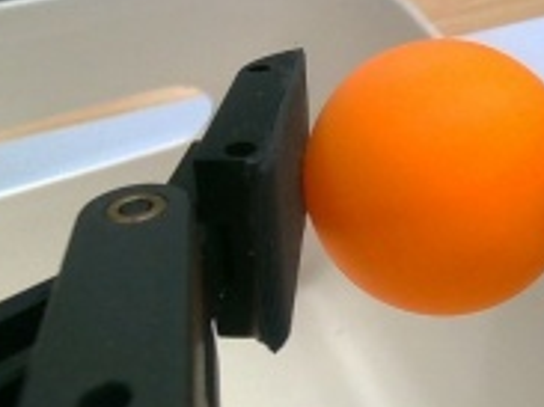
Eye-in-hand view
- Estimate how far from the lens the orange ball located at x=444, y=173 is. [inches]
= 3.4
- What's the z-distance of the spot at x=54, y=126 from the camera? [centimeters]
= 34.3
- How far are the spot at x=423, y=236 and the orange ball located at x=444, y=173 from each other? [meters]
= 0.009
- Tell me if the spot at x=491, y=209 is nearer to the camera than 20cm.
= yep
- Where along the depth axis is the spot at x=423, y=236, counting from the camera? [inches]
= 3.5
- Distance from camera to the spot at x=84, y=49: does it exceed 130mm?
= yep
